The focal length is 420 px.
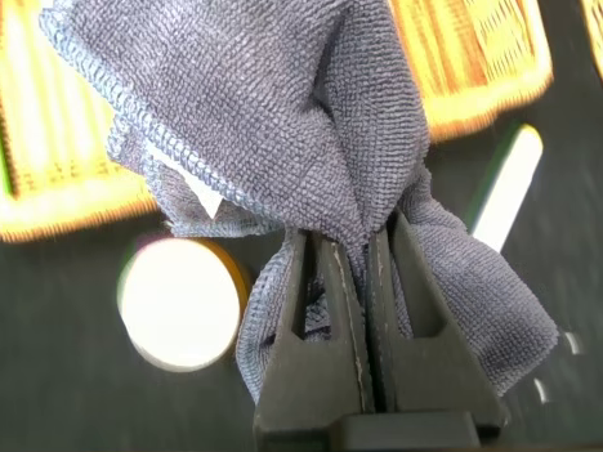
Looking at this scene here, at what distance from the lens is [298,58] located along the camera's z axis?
99 millimetres

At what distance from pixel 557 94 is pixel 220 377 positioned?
35.0cm

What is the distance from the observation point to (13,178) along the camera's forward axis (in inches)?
11.79

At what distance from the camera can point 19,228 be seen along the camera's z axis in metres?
0.305

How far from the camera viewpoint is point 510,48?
0.288m

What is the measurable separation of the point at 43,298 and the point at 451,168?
320mm

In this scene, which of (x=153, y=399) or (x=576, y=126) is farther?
(x=576, y=126)

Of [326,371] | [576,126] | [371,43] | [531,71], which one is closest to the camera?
[326,371]

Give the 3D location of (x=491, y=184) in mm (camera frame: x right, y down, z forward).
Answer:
(152, -33, 327)

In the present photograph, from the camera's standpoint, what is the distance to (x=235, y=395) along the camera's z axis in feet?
0.990

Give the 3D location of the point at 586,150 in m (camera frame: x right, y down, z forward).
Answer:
(0.236, -0.063, 0.334)

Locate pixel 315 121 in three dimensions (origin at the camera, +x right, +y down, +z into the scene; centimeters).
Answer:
(0.4, -2.6, 10.5)

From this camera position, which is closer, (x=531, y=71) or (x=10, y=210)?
(x=10, y=210)

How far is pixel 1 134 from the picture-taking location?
0.301 metres

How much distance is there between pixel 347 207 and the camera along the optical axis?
0.107 metres

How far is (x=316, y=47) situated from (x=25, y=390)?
0.318 meters

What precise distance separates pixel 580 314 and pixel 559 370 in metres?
0.047

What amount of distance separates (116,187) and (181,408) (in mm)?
164

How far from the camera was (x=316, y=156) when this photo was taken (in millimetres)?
105

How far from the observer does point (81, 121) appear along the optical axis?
0.306 meters

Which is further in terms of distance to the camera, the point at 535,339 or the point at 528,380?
the point at 528,380

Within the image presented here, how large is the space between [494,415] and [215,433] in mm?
277

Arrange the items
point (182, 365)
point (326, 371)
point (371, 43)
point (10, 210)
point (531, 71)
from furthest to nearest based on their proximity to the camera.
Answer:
point (531, 71) > point (10, 210) > point (182, 365) > point (371, 43) > point (326, 371)
